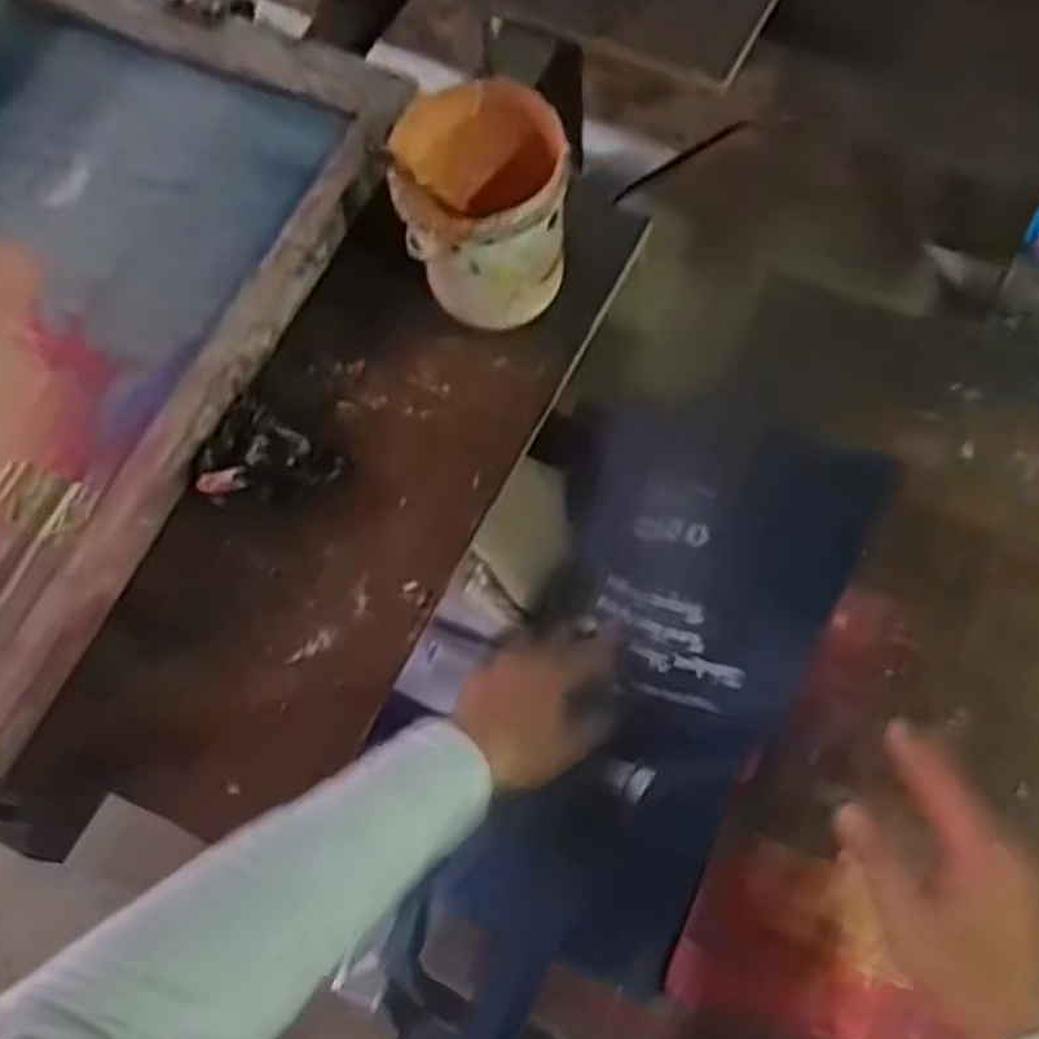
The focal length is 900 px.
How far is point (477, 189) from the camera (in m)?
0.63
